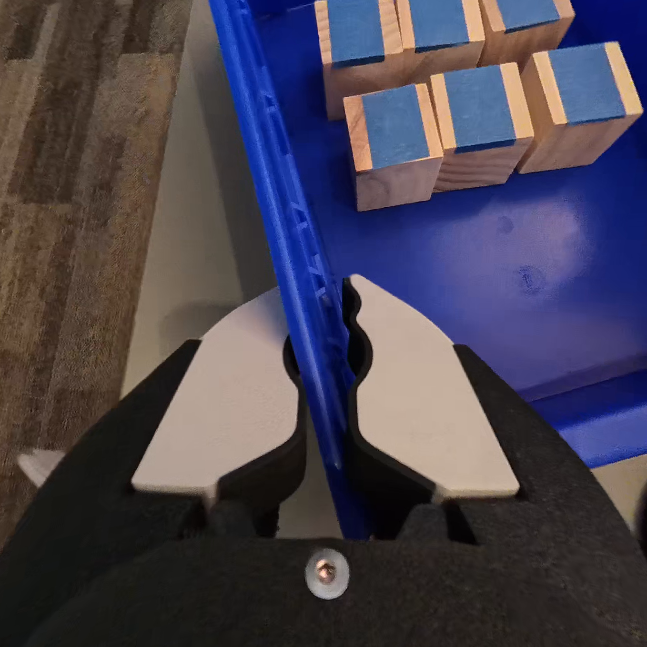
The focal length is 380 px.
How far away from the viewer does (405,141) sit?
0.164 metres

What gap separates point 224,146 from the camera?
0.219 metres

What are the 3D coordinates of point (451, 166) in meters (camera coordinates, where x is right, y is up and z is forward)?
(0.060, 0.074, 0.173)

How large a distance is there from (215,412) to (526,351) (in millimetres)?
155

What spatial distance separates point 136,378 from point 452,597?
187mm

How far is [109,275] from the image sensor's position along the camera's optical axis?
1018mm

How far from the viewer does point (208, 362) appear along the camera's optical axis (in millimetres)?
90

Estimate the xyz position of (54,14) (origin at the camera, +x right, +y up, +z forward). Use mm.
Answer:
(-879, 1016, 1220)

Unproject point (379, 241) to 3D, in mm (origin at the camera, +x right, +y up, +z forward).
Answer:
(29, 44, 196)

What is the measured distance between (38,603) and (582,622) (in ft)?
0.222

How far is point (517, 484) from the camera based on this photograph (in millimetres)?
65

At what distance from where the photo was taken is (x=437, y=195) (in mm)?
197

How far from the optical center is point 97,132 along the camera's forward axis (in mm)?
1112

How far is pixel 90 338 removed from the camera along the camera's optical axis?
99.0cm

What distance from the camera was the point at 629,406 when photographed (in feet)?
0.421

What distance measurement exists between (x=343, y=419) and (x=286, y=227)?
0.056 metres
